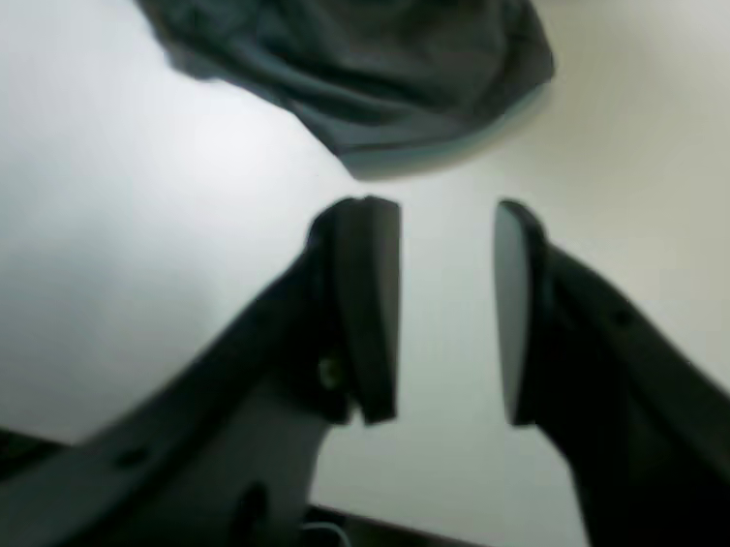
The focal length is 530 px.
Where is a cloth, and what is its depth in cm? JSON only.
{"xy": [358, 21], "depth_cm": 26.1}
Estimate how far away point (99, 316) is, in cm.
22.0
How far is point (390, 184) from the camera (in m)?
0.261
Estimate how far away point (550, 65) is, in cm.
29.2
